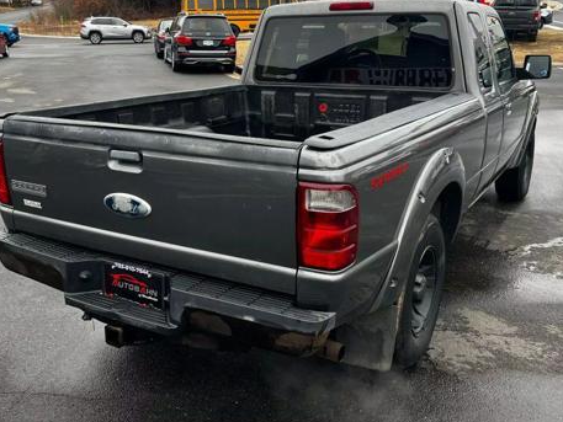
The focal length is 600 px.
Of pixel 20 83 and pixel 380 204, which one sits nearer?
pixel 380 204

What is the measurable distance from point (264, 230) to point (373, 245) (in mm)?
478

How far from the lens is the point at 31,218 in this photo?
3114mm

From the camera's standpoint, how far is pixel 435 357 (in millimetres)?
3628

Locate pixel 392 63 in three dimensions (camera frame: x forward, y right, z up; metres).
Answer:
(4.43, 0.81, 1.08)

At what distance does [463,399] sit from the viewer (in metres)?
3.23

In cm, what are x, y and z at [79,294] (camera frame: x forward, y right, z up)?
(292, -99, -41)

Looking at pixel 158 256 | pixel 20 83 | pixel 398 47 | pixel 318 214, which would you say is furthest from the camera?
pixel 20 83

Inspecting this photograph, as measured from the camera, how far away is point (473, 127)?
3.87m

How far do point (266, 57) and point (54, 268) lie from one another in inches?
101

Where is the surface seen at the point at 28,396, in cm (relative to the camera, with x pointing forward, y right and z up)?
(319, -135, -100)

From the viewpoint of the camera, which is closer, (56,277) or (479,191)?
(56,277)

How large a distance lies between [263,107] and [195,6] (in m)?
35.8

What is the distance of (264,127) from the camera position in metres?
4.79

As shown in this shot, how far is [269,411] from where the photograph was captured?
10.2 ft

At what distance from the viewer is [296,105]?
4634mm

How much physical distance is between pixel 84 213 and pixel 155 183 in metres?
0.51

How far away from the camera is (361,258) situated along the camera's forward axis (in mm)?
2474

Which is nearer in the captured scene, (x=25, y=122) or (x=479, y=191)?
(x=25, y=122)

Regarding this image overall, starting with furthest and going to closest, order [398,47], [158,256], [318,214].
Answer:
[398,47] > [158,256] > [318,214]

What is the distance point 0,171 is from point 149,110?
1098 millimetres

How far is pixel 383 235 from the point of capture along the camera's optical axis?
261 centimetres

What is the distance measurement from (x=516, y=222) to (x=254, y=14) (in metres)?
34.6
